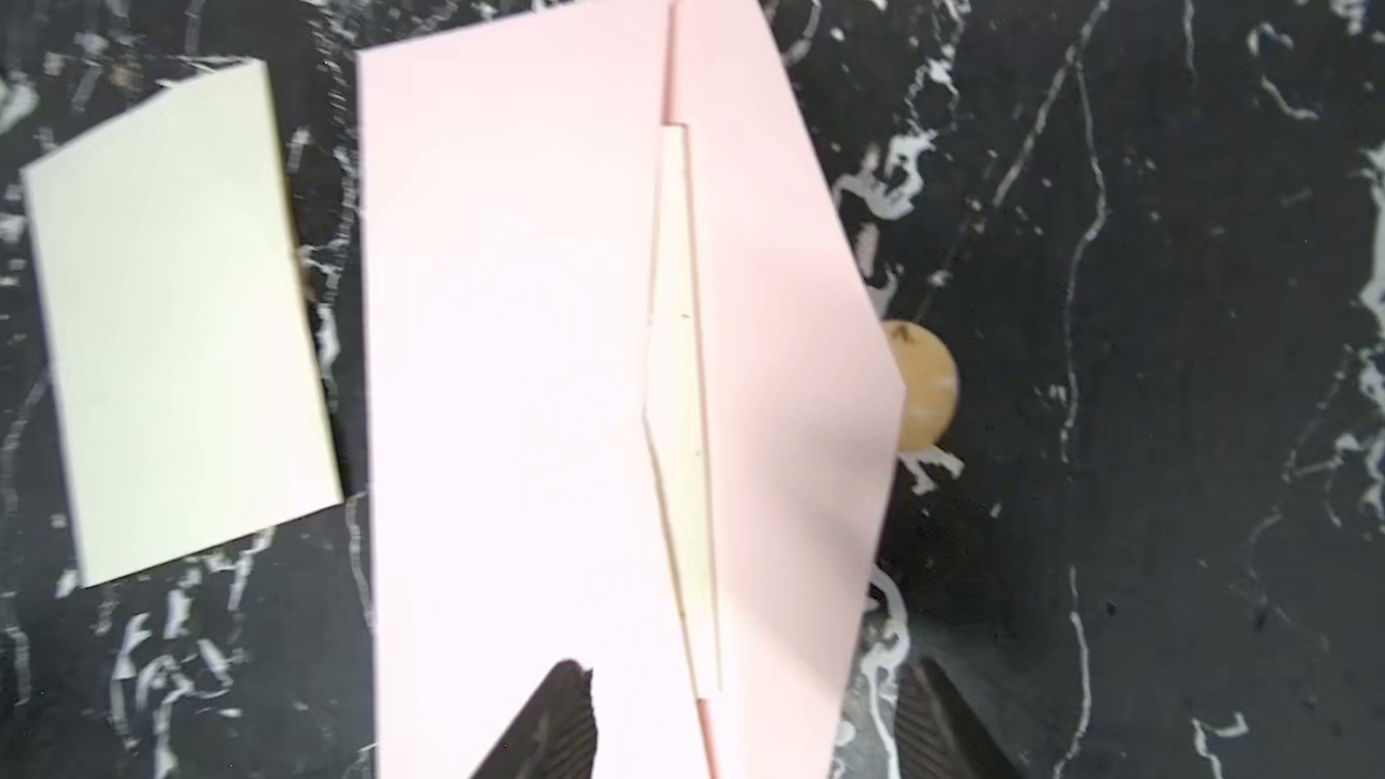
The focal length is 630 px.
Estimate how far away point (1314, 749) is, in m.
0.136
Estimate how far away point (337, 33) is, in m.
0.206
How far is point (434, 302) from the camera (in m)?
0.192
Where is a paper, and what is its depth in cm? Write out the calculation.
Position in the image: (187, 389)
Opposite edges: (135, 108), (213, 546)
Size in pixels = √((213 − 135)² + (546 − 108)²) = 445 px
Actual size ≈ 14.6 cm
Depth = focal length × actual size ÷ size in pixels = 630 × 14.6 ÷ 445 = 20.7 cm
